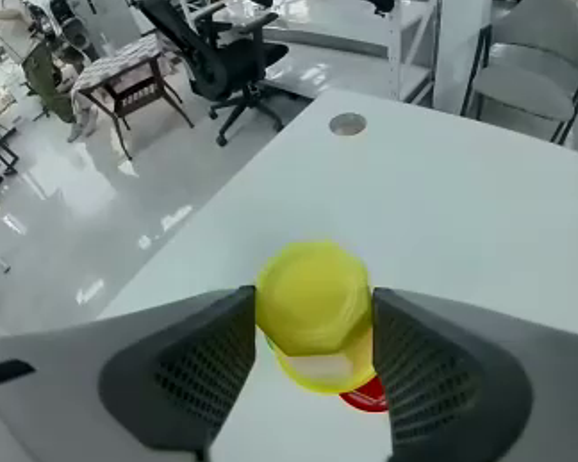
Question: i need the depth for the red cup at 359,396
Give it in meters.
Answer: 0.195 m.

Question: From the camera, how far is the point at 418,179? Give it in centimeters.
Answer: 30.2 cm.

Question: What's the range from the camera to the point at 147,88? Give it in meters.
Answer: 1.845 m.

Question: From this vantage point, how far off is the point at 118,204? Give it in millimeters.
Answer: 1721 mm.

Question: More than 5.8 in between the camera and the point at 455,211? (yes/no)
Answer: Yes.

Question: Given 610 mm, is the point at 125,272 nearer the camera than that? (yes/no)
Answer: No.

